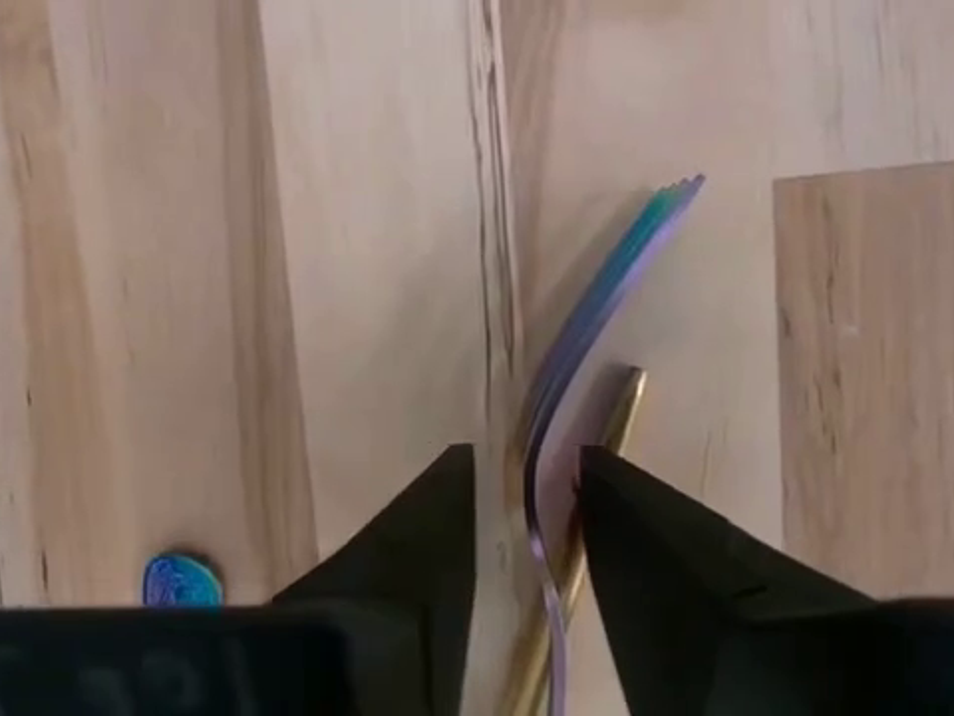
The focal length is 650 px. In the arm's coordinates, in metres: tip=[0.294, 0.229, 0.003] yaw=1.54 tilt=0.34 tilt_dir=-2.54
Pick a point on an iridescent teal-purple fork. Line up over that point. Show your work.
Iridescent teal-purple fork: pixel (593, 299)
Spot straight below the gripper: (541, 458)
Offset right in the picture ~ 0.009 m
Offset up in the picture ~ 0.028 m
Picture right, in the arm's axes = (cos(yaw), sin(yaw)) = (cos(1.54), sin(1.54)) = (0.031, 1.000)
Picture up, in the arm's axes = (-sin(yaw), cos(yaw)) = (-1.000, 0.031)
Move = offset right * picture right + offset up * picture up = 0.009 * (0.031, 1.000) + 0.028 * (-1.000, 0.031) = (-0.028, 0.010) m
Target = tip + move = (0.294, 0.229) + (-0.028, 0.010) = (0.266, 0.239) m
Distance to move = sqrt((-0.028)**2 + 0.010**2) = 0.030 m
Lined up already (within 0.02 m)? 0.030 >= 0.02, so no
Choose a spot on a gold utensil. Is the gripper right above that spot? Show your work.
Gold utensil: pixel (627, 408)
Spot straight below the gripper: (541, 458)
Offset right in the picture ~ 0.015 m
Offset up in the picture ~ 0.009 m
Picture right, in the arm's axes = (cos(yaw), sin(yaw)) = (cos(1.54), sin(1.54)) = (0.031, 1.000)
Picture up, in the arm's axes = (-sin(yaw), cos(yaw)) = (-1.000, 0.031)
Move = offset right * picture right + offset up * picture up = 0.015 * (0.031, 1.000) + 0.009 * (-1.000, 0.031) = (-0.009, 0.015) m
Target = tip + move = (0.294, 0.229) + (-0.009, 0.015) = (0.285, 0.244) m
Distance to move = sqrt((-0.009)**2 + 0.015**2) = 0.017 m
Lined up (within 0.02 m)? 0.017 < 0.02, so yes
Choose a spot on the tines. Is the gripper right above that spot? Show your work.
Tines: pixel (674, 193)
Spot straight below the gripper: (541, 458)
Offset right in the picture ~ 0.022 m
Offset up in the picture ~ 0.046 m
Picture right, in the arm's axes = (cos(yaw), sin(yaw)) = (cos(1.54), sin(1.54)) = (0.031, 1.000)
Picture up, in the arm's axes = (-sin(yaw), cos(yaw)) = (-1.000, 0.031)
Move = offset right * picture right + offset up * picture up = 0.022 * (0.031, 1.000) + 0.046 * (-1.000, 0.031) = (-0.045, 0.023) m
Target = tip + move = (0.294, 0.229) + (-0.045, 0.023) = (0.249, 0.252) m
Distance to move = sqrt((-0.045)**2 + 0.023**2) = 0.051 m
Lined up (within 0.02 m)? 0.051 >= 0.02, so no
